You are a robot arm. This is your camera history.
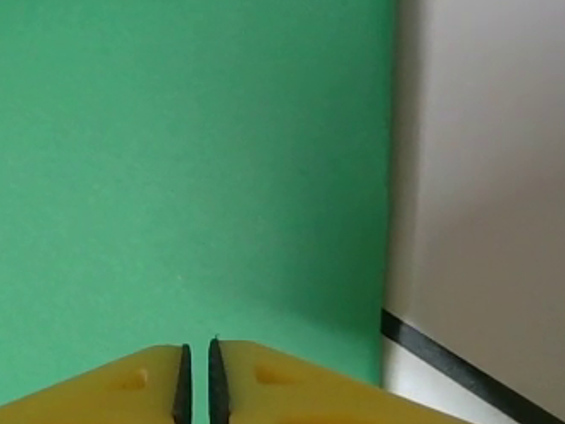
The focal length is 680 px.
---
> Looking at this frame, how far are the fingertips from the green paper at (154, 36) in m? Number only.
0.056
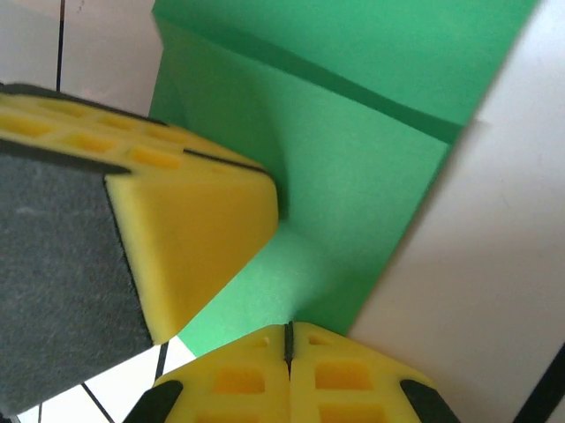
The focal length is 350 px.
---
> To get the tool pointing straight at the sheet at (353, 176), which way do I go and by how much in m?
0.014 to the right and 0.045 up
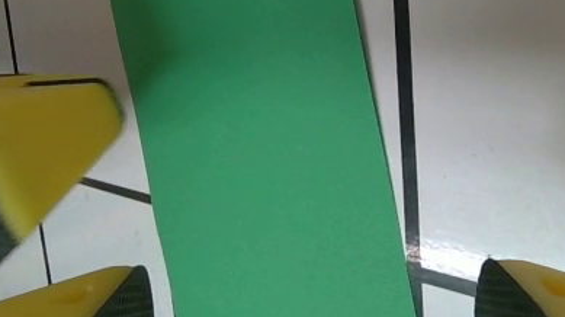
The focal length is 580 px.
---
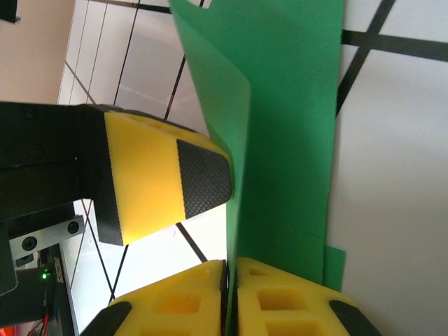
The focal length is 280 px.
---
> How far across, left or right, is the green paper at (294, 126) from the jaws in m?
0.021 to the right
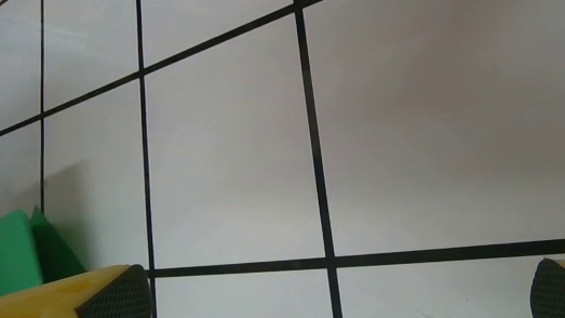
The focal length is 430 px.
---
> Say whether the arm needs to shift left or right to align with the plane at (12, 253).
left
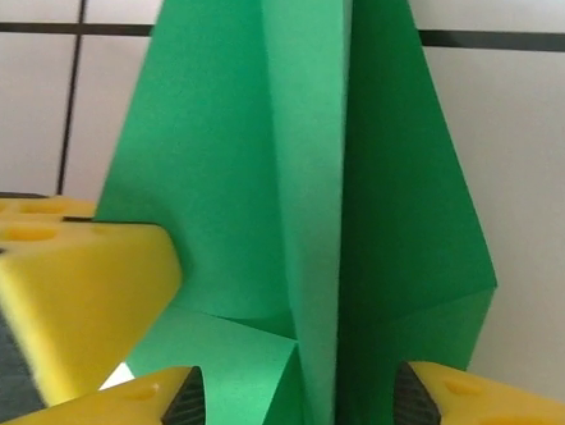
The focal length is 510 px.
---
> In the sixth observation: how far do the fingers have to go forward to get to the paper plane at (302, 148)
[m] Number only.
0.026
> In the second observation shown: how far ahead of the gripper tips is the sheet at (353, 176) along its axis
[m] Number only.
0.007
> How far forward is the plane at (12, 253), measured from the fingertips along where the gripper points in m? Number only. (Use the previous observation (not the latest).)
0.105
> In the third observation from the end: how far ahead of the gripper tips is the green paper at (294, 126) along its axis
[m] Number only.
0.020
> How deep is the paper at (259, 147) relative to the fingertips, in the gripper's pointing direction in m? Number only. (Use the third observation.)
0.074
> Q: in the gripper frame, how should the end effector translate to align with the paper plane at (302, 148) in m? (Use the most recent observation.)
0.001 to the right and 0.038 up
